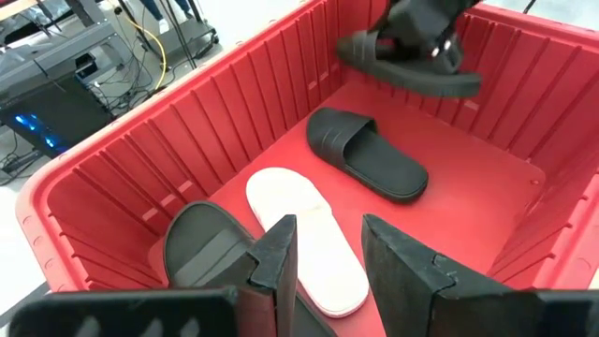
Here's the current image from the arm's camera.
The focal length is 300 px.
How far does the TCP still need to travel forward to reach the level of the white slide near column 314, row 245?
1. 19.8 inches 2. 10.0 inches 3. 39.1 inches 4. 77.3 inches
2
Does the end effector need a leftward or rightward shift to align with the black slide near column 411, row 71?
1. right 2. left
1
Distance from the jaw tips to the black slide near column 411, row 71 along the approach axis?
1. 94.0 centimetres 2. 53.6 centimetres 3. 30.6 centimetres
3
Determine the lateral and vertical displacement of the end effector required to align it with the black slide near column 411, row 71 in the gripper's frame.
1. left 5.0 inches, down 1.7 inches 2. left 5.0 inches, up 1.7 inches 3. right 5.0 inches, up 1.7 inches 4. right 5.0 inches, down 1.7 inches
3
